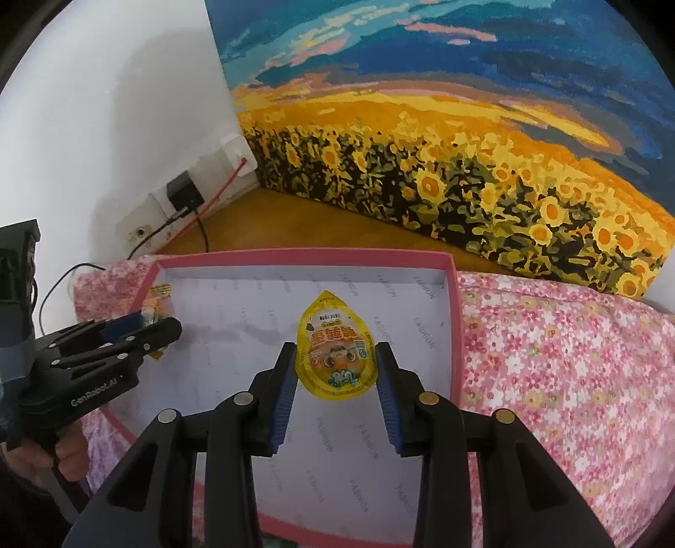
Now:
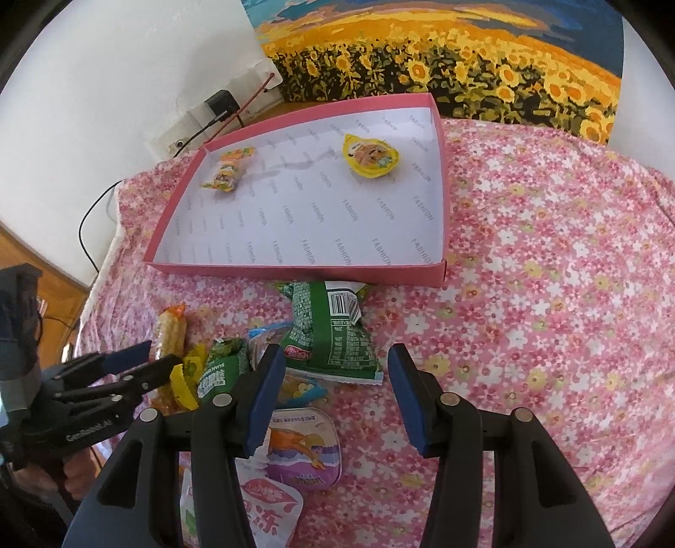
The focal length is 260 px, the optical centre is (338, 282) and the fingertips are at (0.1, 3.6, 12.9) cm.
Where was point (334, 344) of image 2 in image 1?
out of view
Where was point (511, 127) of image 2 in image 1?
[541, 287]
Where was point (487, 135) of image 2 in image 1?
[512, 311]
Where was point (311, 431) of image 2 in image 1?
out of view
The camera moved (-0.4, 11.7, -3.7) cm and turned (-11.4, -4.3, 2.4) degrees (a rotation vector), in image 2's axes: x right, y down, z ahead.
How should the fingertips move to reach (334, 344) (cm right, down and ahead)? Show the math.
Match in image 1: out of view, so can't triangulate
Depth by eye ~ 12.0 cm
Right of the camera = (x - centre x) * depth / focal length = (334 - 338) * 12.0 / 260 = -0.2 cm
Down from the camera = (y - centre y) * depth / focal length = (344 - 282) * 12.0 / 260 = 2.9 cm
Offset = (right, down, depth) - fingertips = (-0.2, 2.9, 12.0) - (0.1, 3.6, 12.9) = (-0.3, -0.7, -0.9) cm
If I closed now, would that point be between the fingertips? yes
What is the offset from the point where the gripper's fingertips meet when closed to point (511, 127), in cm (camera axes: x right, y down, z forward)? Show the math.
Match in image 1: (541, 287)
Lens distortion: too large to triangulate
Depth by eye ~ 17.3 cm
Right of the camera ~ 16.5 cm
Down from the camera ~ -14.8 cm
Offset = (right, down, depth) - fingertips = (16.5, -14.8, 17.3) - (0.1, 3.6, 12.9) = (16.4, -18.4, 4.4) cm
If I closed now, would that point be between the fingertips? no
